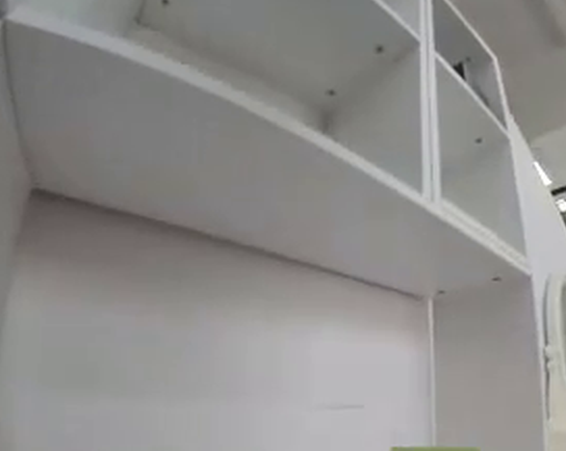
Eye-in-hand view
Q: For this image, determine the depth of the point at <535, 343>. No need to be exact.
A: 14 inches
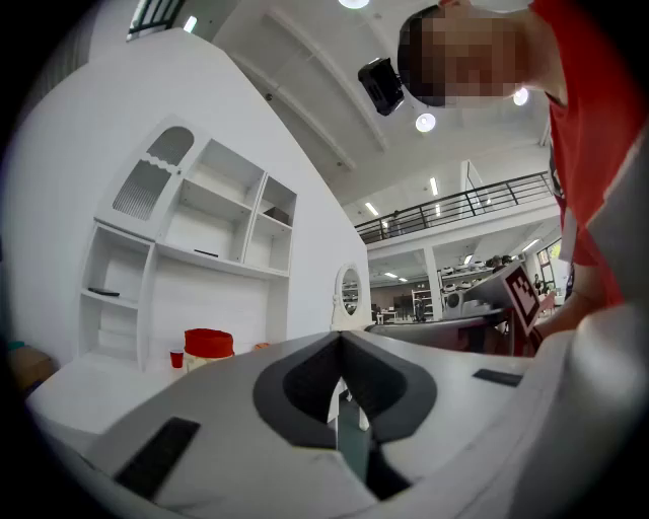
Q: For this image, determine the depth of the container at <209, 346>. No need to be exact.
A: 16 inches
